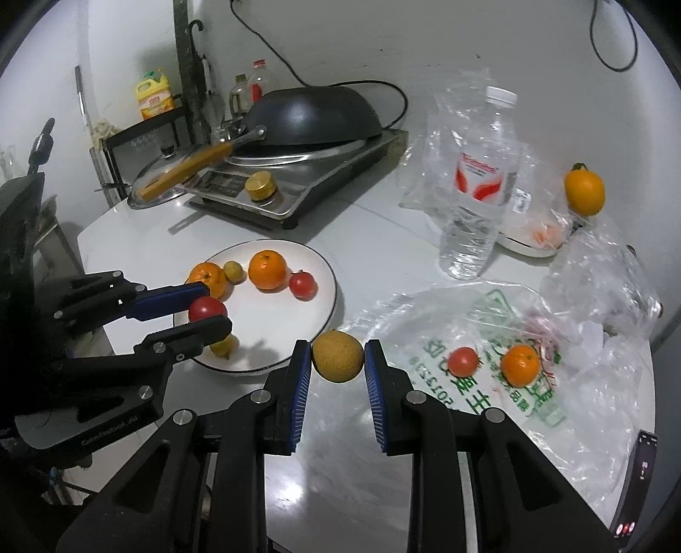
[request] Which is the more faraway one, the small tomato at <463, 362> or the brown fruit at <337, 356>?
[reply] I'd go with the small tomato.
[request] For the bag at <489, 386> and the point at <445, 138>, whose distance to the camera is larger?
[reply] I think the point at <445, 138>.
[request] Check whether the distance from the camera to the point at <432, 357> is below 0.4 m. Write 1 for yes and 0 for no.
[reply] 1
[request] Depth to the point at <405, 311>, please.
[reply] Around 0.202 m.
[request] If I'm looking through this camera, how far away is the point at <341, 162>?
[reply] I'd estimate 0.369 m.
[request] What's the camera's distance to the point at <342, 301>?
[reply] Roughly 0.286 m.
